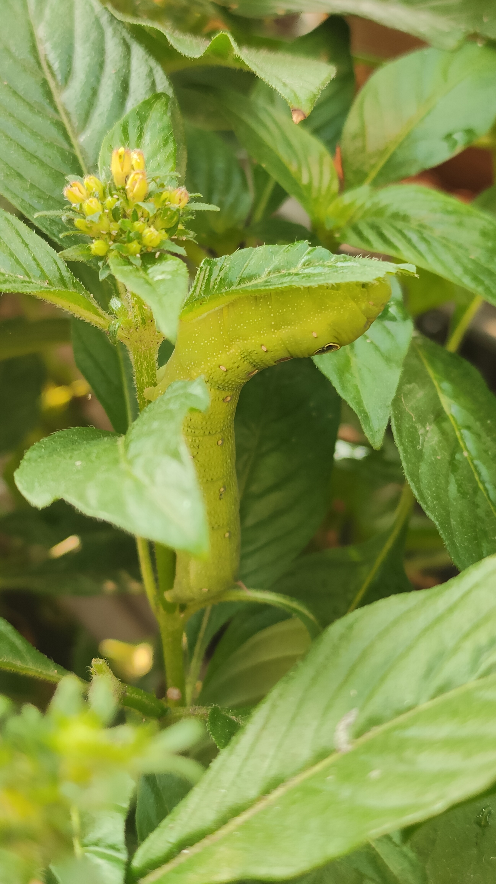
### How much farther than pixel (129, 500) is pixel (184, 370) from the camera in meters? Just the number.
0.042

### Camera distance of the flower cluster seen at (126, 208) in meters? Just the number.
0.124

### Depth to pixel (423, 635), please. Report lengths in meters. Just the number.
0.121

### Compute the depth of pixel (339, 369) in camera coordinates. Report lengths in meters. Just the number.
0.146

### Give me the direct distance from pixel (339, 369) to the flower cluster seen at (126, 208). Report lengths in meters. Just the number.
0.049

### What's the spatial distance between pixel (129, 500) and pixel (423, 635) in meters? Just the number.
0.054

